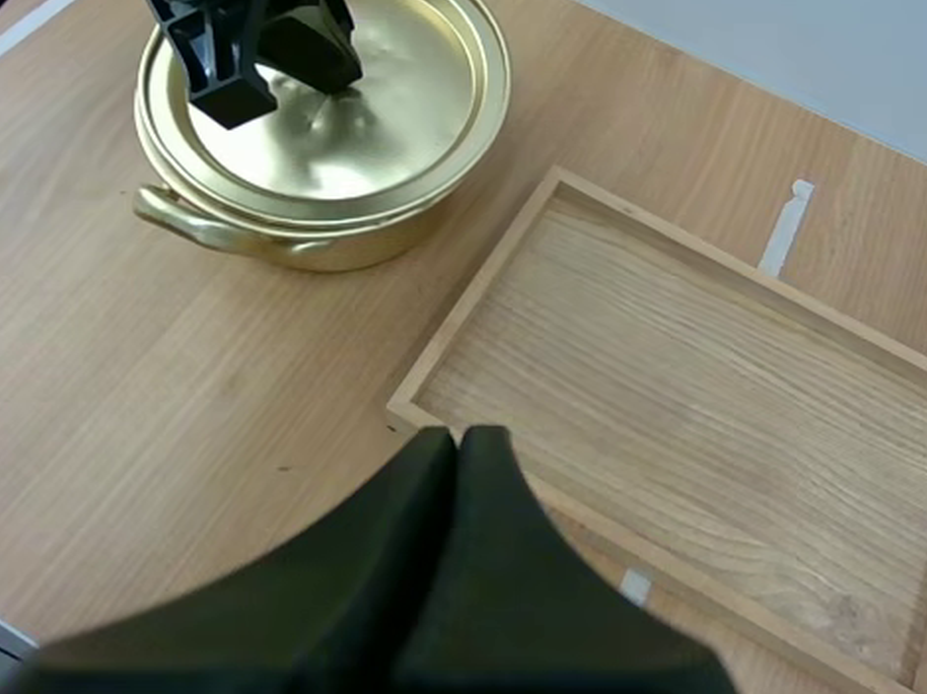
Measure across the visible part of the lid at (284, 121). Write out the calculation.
True size ≈ 17.1 cm
Opposite edges: (172, 183), (486, 12)
Size in pixels = sqrt((486 - 172)^2 + (183 - 12)^2) = 358 px
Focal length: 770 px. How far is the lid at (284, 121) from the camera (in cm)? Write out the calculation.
Depth = focal length * true size / size in pixels = 770 * 17.1 / 358 = 36.8 cm
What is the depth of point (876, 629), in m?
0.33
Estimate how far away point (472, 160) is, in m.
0.35
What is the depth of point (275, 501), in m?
0.33
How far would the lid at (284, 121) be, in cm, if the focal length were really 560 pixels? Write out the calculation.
Depth = focal length * true size / size in pixels = 560 * 17.1 / 358 = 26.7 cm
